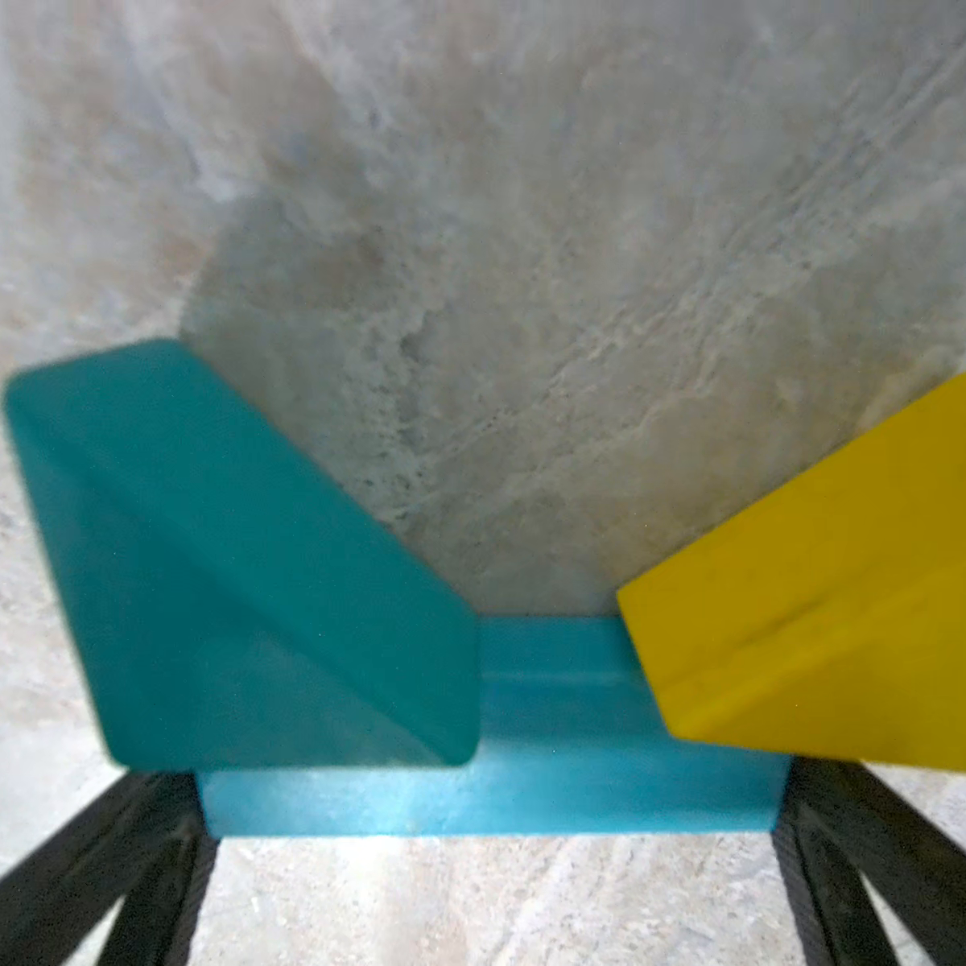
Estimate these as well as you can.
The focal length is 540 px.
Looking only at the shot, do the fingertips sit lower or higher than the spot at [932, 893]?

higher

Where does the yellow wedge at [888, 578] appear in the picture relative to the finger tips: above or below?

above

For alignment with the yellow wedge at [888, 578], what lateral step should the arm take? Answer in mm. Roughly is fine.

right by 46 mm

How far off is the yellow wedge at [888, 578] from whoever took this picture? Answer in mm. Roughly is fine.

63 mm

